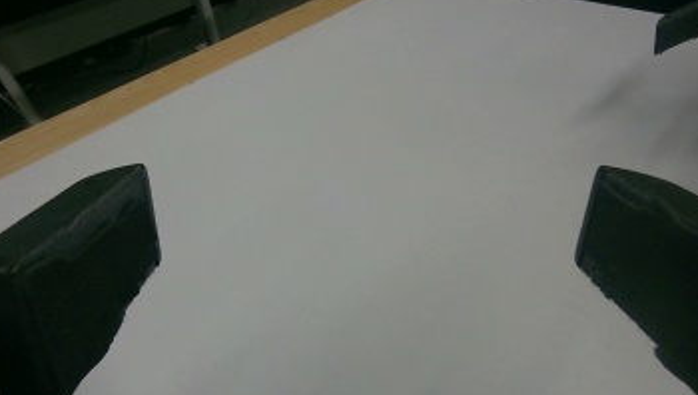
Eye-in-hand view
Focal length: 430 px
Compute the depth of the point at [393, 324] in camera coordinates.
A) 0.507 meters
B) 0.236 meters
B) 0.236 meters
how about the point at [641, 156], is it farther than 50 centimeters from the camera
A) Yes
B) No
B) No
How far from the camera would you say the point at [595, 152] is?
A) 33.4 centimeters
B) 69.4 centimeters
A) 33.4 centimeters
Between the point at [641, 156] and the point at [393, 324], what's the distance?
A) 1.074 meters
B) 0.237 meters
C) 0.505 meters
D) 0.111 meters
B) 0.237 meters
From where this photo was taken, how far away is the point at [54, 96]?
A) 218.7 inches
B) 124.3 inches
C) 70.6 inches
C) 70.6 inches
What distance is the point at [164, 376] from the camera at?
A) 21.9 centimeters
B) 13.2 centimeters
A) 21.9 centimeters
